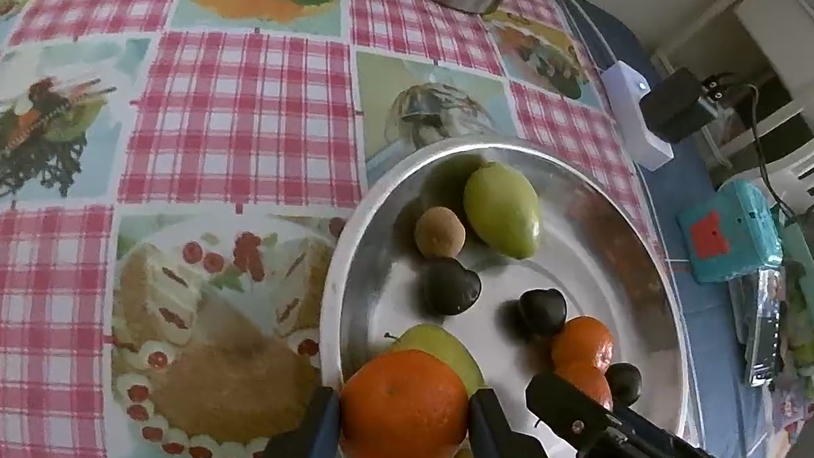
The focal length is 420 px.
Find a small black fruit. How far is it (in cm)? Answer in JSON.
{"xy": [451, 286], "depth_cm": 18.5}
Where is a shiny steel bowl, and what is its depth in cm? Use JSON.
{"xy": [594, 253], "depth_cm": 24.7}
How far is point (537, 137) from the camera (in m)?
0.269
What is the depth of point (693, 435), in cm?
25.1
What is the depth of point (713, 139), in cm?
43.3
